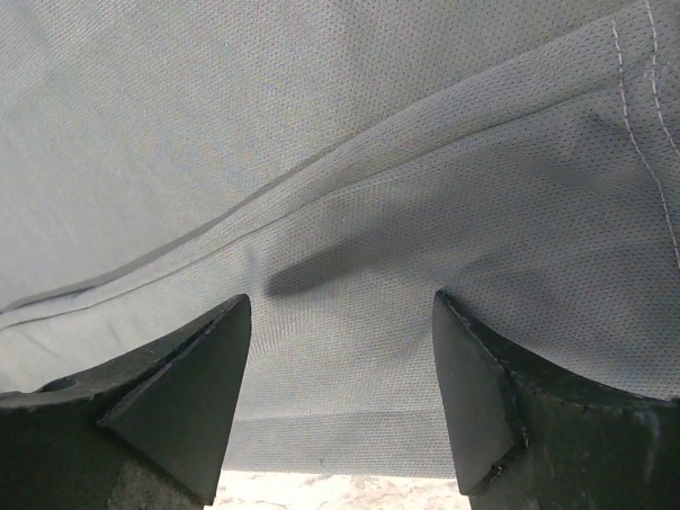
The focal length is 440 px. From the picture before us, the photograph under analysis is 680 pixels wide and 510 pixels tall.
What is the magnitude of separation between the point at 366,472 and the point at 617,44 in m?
0.187

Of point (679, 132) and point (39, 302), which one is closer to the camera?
point (679, 132)

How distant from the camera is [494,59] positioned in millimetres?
111

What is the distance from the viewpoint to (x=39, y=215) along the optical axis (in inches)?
8.81

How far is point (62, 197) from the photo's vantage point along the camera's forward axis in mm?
210

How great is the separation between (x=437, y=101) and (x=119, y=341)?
0.694 ft

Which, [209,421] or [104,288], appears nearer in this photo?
[209,421]

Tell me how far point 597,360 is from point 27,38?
237mm

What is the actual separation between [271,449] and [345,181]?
0.501ft

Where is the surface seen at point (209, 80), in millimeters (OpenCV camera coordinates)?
(-44, -59, 149)

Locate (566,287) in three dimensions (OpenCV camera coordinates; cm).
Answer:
(6.7, 1.0, 12.8)

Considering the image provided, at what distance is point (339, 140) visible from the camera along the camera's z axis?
13.9cm

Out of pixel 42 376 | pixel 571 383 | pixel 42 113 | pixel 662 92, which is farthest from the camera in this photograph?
pixel 42 376

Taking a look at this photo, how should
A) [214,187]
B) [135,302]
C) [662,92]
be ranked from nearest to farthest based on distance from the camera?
[662,92] < [214,187] < [135,302]

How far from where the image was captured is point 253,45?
0.137 meters

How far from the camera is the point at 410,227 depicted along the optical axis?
141 millimetres

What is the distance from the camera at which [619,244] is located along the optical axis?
0.382ft

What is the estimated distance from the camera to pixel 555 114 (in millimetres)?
109

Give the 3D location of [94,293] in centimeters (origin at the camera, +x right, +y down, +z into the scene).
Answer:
(-12.8, 2.0, 23.3)

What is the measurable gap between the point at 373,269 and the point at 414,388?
52 mm

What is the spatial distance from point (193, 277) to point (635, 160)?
6.59 inches

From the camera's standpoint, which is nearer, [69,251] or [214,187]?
[214,187]

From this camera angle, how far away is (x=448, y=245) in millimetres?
138
